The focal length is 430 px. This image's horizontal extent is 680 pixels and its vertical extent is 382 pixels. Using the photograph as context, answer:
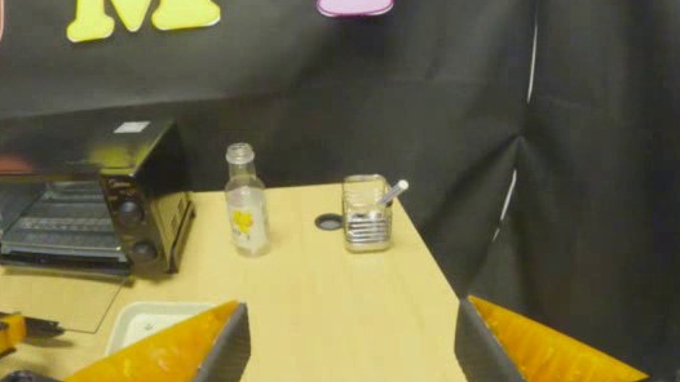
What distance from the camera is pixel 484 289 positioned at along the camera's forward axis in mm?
1180

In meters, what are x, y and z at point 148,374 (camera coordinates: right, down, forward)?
(-0.053, 0.060, 0.096)

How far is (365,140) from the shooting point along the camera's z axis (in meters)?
0.922

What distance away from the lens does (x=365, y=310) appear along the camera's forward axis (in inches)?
20.45

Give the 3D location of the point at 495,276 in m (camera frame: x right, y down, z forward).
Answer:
(0.448, 0.292, 1.120)

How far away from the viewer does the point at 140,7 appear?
2.328 ft

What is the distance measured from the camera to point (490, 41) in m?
0.844

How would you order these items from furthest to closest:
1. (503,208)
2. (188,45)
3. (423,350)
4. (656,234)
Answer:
(503,208) > (188,45) > (656,234) > (423,350)

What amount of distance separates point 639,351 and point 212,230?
34.00 inches

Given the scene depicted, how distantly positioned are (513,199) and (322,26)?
0.686 metres

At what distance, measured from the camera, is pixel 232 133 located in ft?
2.849

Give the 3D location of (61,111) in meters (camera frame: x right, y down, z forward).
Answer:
(-0.634, -0.185, 0.767)

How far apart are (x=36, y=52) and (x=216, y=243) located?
2.122ft

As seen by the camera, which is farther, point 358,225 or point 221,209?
point 221,209

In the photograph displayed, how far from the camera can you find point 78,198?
669 millimetres

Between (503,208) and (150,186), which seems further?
(503,208)

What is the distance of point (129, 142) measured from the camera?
55.8 centimetres

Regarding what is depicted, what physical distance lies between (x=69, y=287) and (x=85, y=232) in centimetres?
10.7

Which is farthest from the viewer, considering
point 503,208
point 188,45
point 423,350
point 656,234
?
point 503,208

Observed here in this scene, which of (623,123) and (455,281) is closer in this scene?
(623,123)

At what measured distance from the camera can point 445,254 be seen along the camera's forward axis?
3.673 feet

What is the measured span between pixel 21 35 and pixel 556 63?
121.6 cm

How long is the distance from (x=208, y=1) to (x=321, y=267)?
2.058 feet
